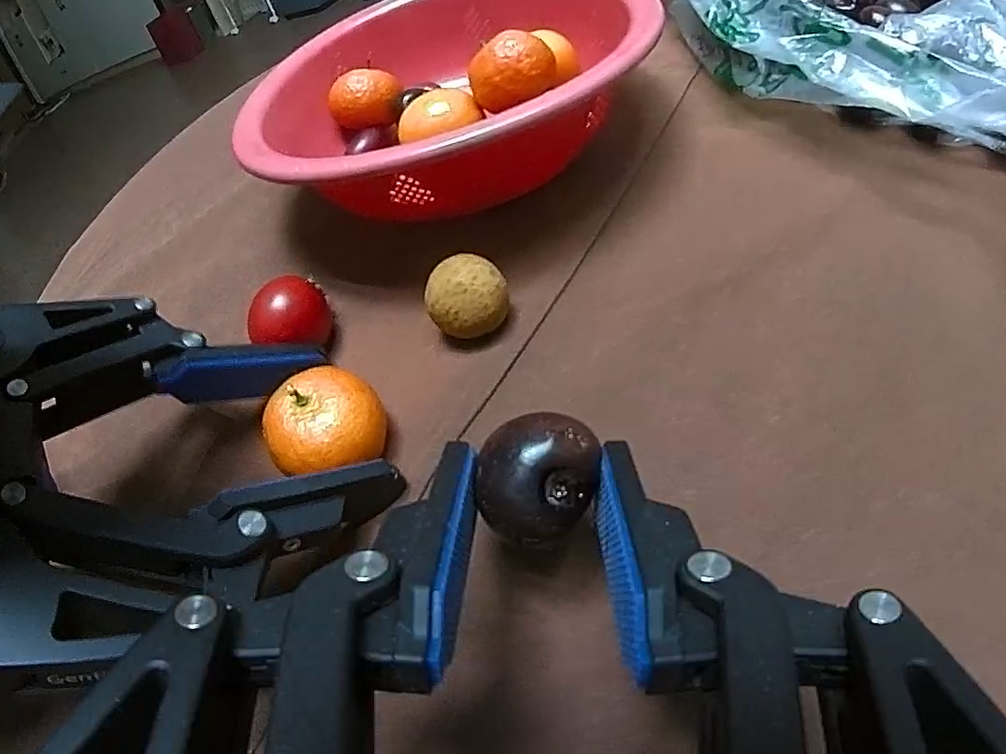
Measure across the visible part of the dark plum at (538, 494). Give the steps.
Real size ≈ 2.8 cm
Edges: (538, 412), (538, 545)
Size in the image = 545 - 412 = 133 px
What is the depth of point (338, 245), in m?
0.244
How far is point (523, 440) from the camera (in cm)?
11.2
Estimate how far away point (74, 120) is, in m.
2.635
